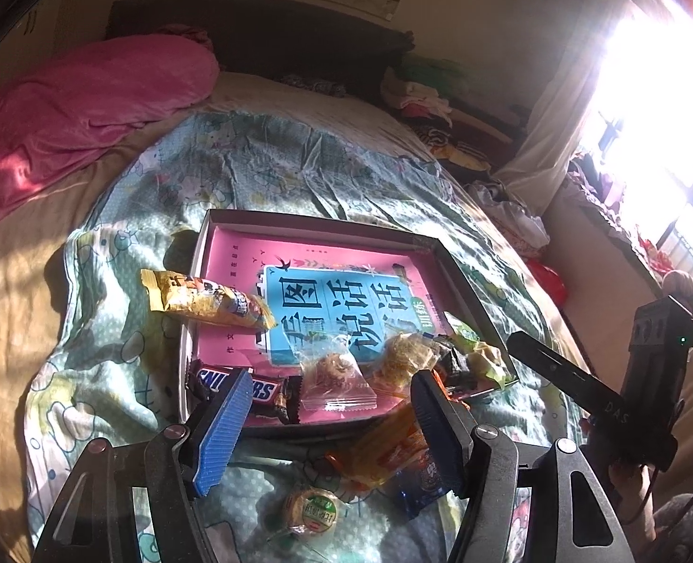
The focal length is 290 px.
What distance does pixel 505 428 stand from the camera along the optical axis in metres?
0.242

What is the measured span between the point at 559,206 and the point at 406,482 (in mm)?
1911

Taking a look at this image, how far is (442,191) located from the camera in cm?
66.9

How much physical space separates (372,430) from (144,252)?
24.7 centimetres

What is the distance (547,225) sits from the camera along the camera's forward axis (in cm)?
148.1

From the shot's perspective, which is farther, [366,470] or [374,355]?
[374,355]

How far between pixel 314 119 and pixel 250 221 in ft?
2.278

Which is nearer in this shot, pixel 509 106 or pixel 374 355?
pixel 374 355

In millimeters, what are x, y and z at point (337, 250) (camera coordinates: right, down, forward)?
(-11, -36, 344)

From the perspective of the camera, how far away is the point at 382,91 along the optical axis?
5.374 ft

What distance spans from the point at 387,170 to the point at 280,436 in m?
0.589

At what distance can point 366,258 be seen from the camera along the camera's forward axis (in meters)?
0.352

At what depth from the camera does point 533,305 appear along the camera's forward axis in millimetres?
413

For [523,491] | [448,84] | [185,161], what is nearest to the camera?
[523,491]

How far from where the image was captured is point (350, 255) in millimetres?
347

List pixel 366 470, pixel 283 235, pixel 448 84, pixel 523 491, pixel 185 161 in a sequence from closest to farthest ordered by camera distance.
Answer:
pixel 366 470 → pixel 523 491 → pixel 283 235 → pixel 185 161 → pixel 448 84

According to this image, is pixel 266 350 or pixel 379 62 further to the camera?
pixel 379 62

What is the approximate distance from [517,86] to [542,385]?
205.8cm

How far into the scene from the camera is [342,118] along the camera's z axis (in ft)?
3.156

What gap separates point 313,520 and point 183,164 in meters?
0.493

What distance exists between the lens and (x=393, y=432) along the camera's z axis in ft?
0.549

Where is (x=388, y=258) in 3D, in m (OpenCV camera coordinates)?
(0.053, -0.029, 0.368)

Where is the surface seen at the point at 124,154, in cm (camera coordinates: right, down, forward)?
(-40.6, -24.4, 38.5)
